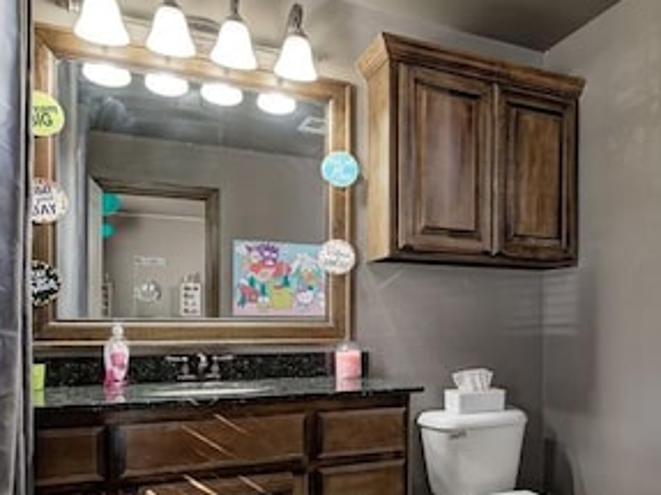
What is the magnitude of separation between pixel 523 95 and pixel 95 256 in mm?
1728

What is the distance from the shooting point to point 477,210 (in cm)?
246

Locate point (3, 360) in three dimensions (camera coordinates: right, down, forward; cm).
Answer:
(-63, 24, 136)

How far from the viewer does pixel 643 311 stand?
86.3 inches

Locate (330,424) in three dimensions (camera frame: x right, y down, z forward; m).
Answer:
(0.01, 0.55, 1.89)

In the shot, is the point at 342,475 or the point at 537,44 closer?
the point at 342,475

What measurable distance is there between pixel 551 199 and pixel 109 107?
1692 millimetres

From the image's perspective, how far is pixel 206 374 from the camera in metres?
2.31

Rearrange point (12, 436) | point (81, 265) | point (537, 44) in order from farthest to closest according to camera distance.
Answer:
point (537, 44)
point (81, 265)
point (12, 436)

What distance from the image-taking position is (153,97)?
247cm

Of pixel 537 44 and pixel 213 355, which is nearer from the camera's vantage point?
pixel 213 355

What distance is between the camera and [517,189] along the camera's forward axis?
2.53m

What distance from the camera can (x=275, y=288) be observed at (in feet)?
8.11

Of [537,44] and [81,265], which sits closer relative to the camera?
[81,265]

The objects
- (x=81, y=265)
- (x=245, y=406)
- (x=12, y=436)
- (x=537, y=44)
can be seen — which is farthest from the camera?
(x=537, y=44)

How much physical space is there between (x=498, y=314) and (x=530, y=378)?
348mm

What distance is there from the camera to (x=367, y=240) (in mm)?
2577

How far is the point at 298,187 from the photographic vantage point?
2555 millimetres

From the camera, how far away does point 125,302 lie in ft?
7.59

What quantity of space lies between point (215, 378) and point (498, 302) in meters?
1.26

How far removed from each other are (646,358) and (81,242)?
2030 millimetres

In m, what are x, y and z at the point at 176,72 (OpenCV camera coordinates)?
(-0.52, -0.60, 2.48)

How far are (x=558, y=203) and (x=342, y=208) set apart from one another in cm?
91
